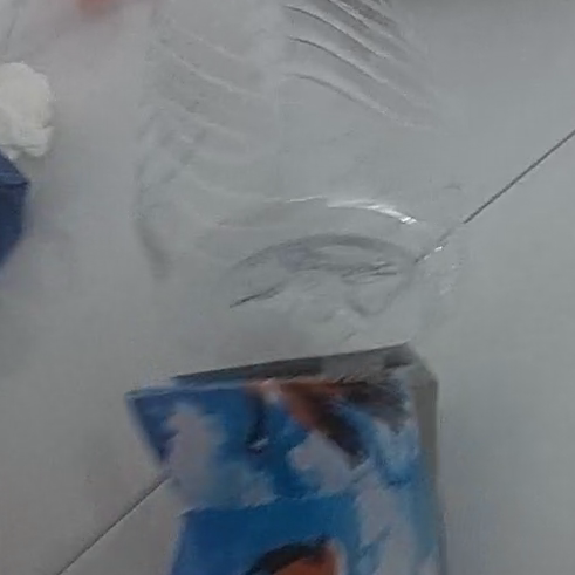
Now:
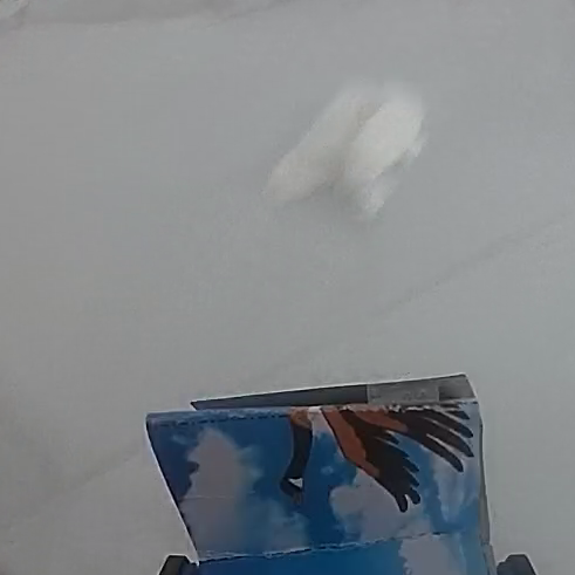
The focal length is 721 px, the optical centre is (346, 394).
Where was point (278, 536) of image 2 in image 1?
moved
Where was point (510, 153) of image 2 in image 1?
[72, 380]
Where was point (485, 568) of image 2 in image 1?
on the gripper
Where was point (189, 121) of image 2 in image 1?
out of view
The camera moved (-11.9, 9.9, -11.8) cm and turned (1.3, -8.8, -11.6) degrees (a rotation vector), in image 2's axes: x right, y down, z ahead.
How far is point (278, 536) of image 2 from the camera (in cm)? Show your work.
Match in image 1: it moved, so can't triangulate
Estimated depth ≈ 11.1 cm
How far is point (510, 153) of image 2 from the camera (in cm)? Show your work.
Match in image 1: (72, 380)
Lens distortion: too large to triangulate
Estimated depth ≈ 31.4 cm
